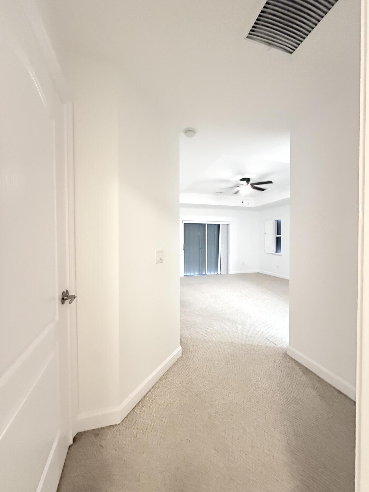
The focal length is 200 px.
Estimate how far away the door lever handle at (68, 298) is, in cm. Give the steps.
Edge pixels: (61, 296), (76, 296)
Actual size: about 8.5 cm
Size in pixels = 76 - 61 = 15 px
Depth = focal length * actual size / size in pixels = 200 * 8.5 / 15 = 113.3 cm
